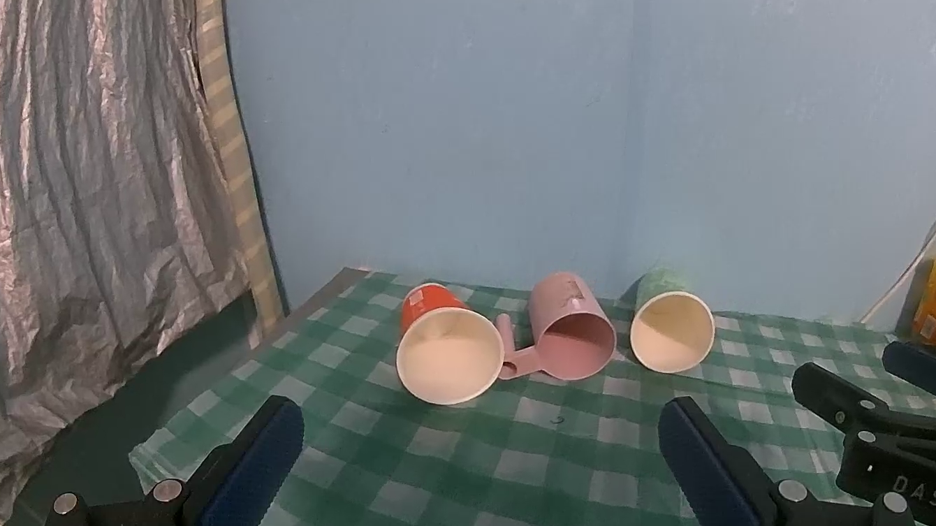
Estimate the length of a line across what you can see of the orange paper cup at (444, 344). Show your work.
True size ≈ 8.7 cm
Edge pixels: (410, 391), (471, 310)
Size in pixels = sqrt((471 - 410)^2 + (391 - 310)^2) = 101 px
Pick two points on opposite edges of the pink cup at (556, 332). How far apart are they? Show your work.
True size ≈ 10.7 cm
Edge pixels: (551, 274), (560, 379)
Size in pixels = sqrt((560 - 551)^2 + (379 - 274)^2) = 105 px
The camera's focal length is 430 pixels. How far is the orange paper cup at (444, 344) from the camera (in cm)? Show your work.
Depth = focal length * true size / size in pixels = 430 * 8.7 / 101 = 37.0 cm
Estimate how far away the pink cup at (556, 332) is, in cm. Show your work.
Depth = focal length * true size / size in pixels = 430 * 10.7 / 105 = 43.8 cm
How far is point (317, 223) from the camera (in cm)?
59.0
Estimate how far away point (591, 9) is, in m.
0.406
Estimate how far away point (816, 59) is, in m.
0.355
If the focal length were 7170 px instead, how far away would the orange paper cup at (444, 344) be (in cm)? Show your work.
Depth = focal length * true size / size in pixels = 7170 * 8.7 / 101 = 617.6 cm
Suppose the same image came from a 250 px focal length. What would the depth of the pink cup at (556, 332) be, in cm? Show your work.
Depth = focal length * true size / size in pixels = 250 * 10.7 / 105 = 25.5 cm
